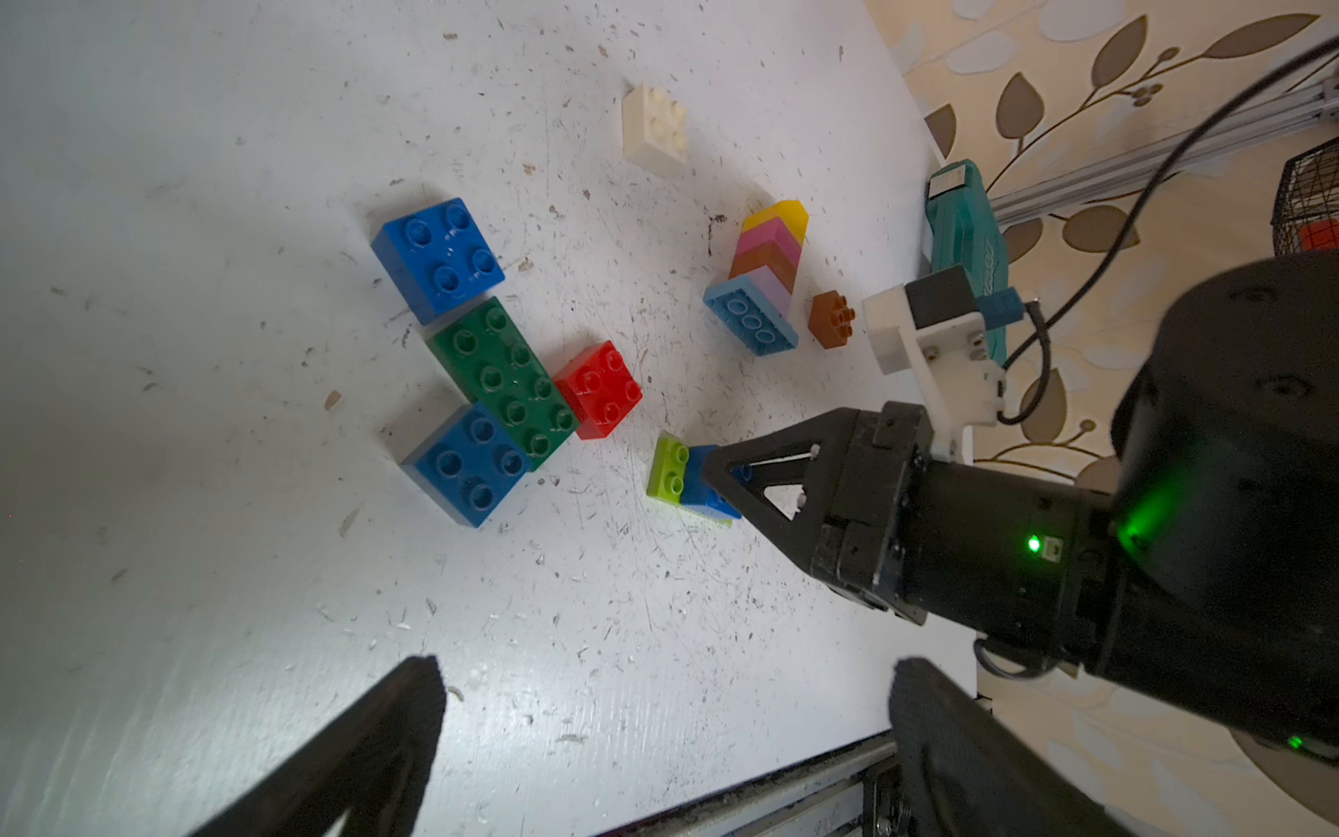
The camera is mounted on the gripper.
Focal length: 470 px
As a shutter curtain closes across the frame starting from the left, which is hidden last, the long green brick seen at (504, 381) or the loose brown brick seen at (832, 319)?
[A] the long green brick
[B] the loose brown brick
Answer:
[B] the loose brown brick
From the camera's view, to catch the red brick seen at (598, 388) before it topples sideways into the loose brown brick seen at (832, 319), put the support on its left or right side?
[A] left
[B] right
Answer:
[B] right
